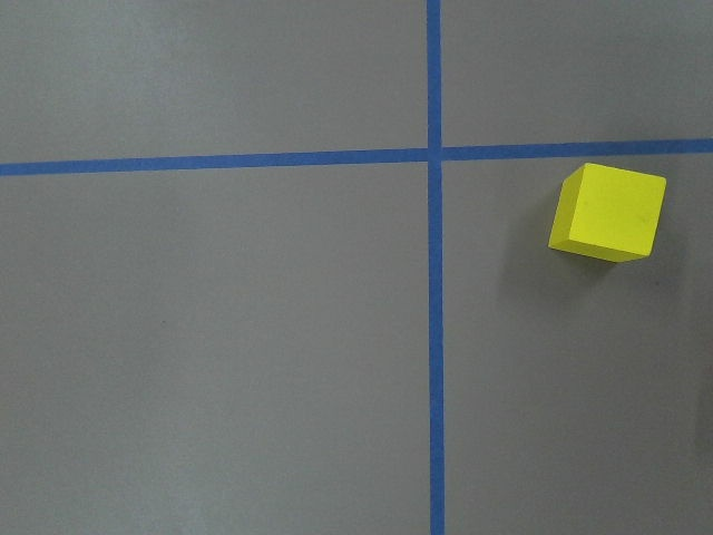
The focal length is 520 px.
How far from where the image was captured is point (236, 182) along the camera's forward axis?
39.3 centimetres

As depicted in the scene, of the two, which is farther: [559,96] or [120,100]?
[120,100]

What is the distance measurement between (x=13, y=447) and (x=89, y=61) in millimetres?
313

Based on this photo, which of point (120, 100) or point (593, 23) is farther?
point (120, 100)

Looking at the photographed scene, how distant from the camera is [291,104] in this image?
39.0cm

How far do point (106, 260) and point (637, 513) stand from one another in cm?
42.8

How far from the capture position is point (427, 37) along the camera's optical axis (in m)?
0.380

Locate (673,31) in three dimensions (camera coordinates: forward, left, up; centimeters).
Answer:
(36.0, -22.2, 16.7)

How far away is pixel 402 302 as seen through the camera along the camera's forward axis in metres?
0.375

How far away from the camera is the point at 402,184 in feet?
1.240

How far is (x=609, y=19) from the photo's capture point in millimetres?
365

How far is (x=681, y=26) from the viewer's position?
35.9 centimetres

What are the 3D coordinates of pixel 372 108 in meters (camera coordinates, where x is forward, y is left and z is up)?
(0.383, -0.012, 0.119)

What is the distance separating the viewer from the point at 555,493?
359mm

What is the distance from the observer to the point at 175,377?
0.394 metres

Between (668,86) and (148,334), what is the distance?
0.419 metres

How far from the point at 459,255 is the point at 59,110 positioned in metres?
0.335

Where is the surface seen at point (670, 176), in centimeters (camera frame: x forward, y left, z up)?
(35.7, -21.7, 6.4)

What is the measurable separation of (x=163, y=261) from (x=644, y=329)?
35.3 cm

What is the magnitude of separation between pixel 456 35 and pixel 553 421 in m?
0.285
